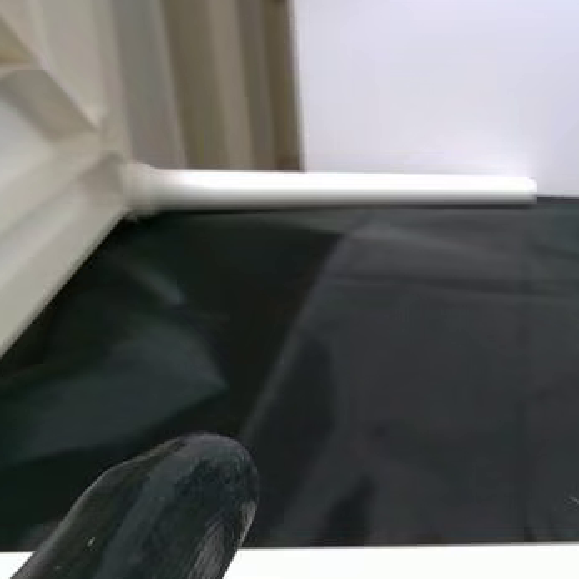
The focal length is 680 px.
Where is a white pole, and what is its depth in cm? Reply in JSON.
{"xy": [154, 189], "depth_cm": 52.4}
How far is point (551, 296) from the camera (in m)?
0.474
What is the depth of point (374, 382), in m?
0.372
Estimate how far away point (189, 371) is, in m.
0.377
